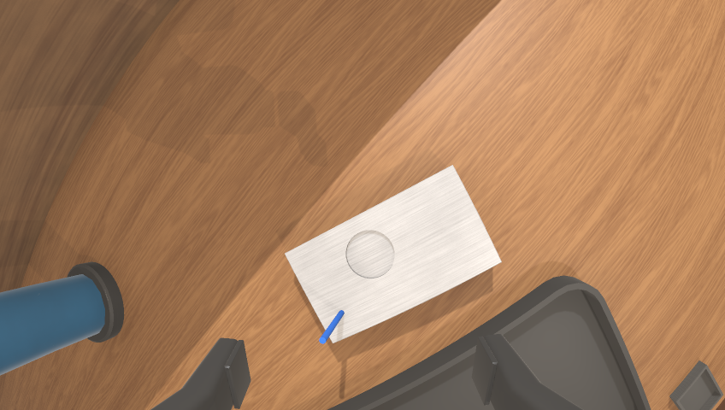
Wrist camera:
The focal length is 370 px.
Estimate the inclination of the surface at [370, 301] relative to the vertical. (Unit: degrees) 90°
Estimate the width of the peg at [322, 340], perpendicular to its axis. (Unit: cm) 0.4cm
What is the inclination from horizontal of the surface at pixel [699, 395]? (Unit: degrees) 0°
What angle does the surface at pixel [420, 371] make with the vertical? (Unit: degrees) 0°
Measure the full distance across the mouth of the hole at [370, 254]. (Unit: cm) 3.5cm
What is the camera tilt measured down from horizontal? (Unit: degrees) 82°
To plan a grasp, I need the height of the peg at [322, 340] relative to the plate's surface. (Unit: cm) 5.6cm
